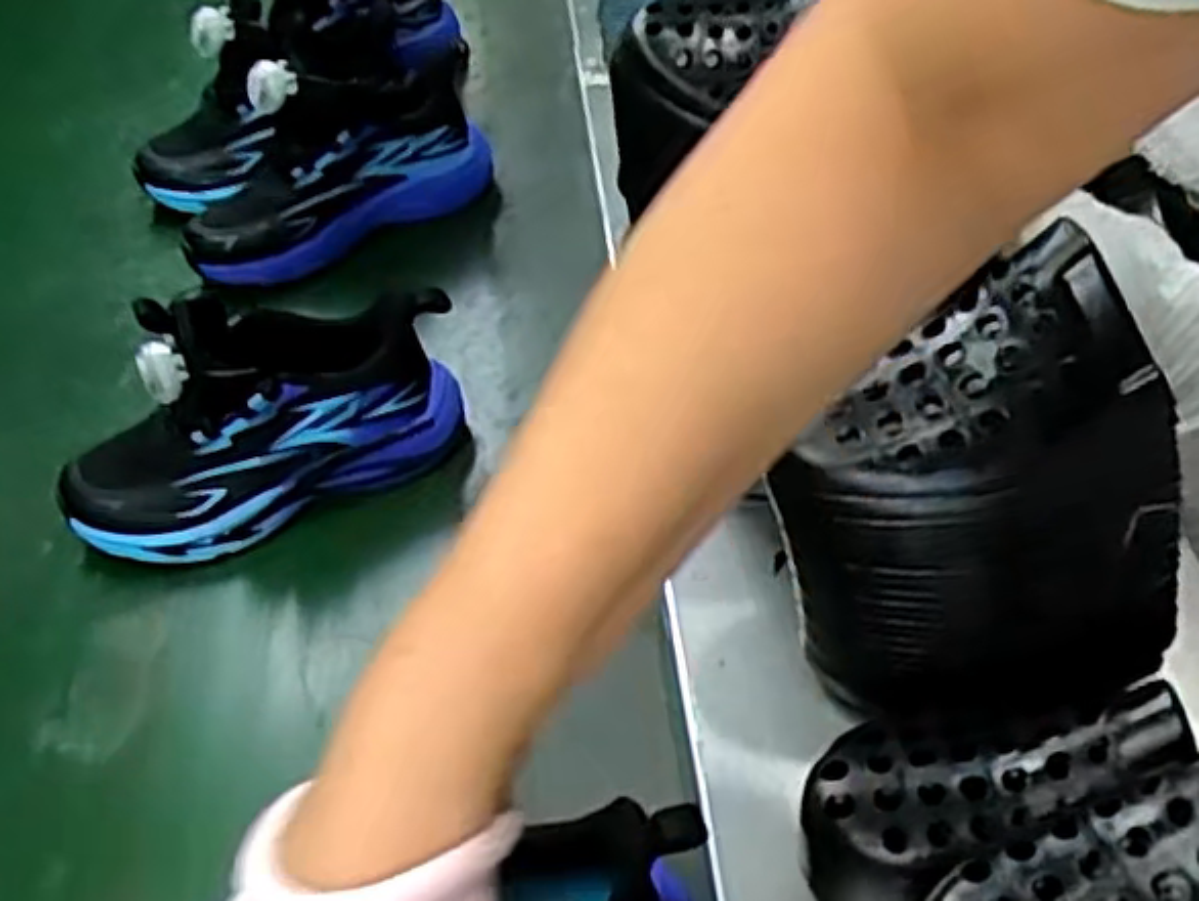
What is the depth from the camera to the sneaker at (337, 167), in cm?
80.7
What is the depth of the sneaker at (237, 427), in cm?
62.8
